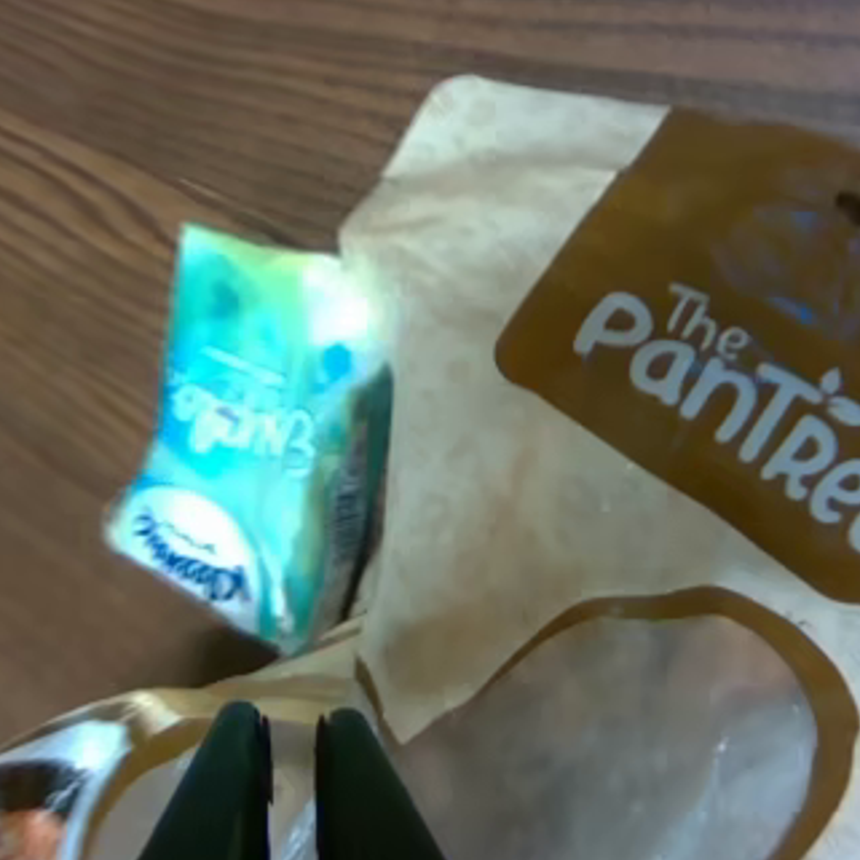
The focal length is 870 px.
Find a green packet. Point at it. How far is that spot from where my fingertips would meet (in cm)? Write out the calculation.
Where the fingertips would meet: at (315, 752), depth: about 9.5 cm
Green packet: at (250, 502), depth: about 16.6 cm
Ahead = object depth - fingertip depth = 16.6 - 9.5 = 7.1 cm
Right of the fingertips: about -1.2 cm
Down from the fingertips: about -2.2 cm
Straight-line distance = sqrt(ahead^2 + right^2 + down^2) = sqrt(7.1^2 + (-1.2)^2 + (-2.2)^2) = 7.5 cm
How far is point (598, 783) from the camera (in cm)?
13.6
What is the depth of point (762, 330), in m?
0.121
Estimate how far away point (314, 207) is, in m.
0.195
